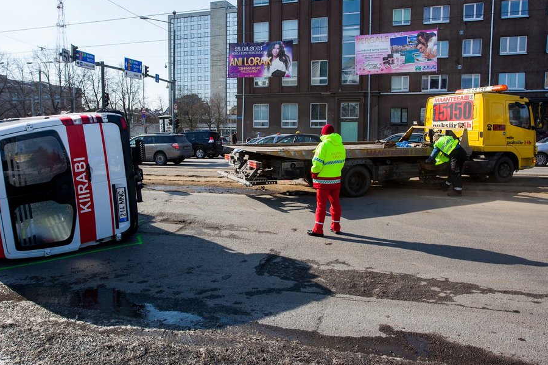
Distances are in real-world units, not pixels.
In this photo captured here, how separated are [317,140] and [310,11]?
2220cm

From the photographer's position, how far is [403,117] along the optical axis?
114 feet

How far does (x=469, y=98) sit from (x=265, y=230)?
26.7 ft

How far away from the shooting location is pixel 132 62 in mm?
27261

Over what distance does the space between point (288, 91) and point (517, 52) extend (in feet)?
59.9

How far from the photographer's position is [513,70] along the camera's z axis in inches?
1285

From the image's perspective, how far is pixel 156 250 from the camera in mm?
5918

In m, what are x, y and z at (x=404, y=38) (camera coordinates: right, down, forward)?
(8.44, -9.42, 26.52)

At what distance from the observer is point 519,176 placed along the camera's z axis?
1412 centimetres

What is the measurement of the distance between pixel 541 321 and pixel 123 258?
481cm

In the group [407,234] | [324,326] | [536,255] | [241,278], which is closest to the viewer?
[324,326]

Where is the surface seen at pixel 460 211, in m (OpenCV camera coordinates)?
(3.77, 0.58, 8.52)

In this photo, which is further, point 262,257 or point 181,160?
point 181,160

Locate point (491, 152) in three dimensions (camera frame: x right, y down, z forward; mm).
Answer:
(6189, -861, 11962)

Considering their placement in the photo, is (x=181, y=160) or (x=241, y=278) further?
(x=181, y=160)

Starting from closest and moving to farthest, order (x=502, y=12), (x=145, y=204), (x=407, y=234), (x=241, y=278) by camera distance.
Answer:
(x=241, y=278), (x=407, y=234), (x=145, y=204), (x=502, y=12)

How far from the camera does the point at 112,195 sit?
553cm

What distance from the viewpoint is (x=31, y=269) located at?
517 centimetres

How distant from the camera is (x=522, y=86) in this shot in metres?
32.8

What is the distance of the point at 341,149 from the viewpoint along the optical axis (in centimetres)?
659

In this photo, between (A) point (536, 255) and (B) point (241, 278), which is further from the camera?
(A) point (536, 255)

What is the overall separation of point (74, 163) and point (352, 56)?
3293 cm

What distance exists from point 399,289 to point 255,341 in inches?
74.1
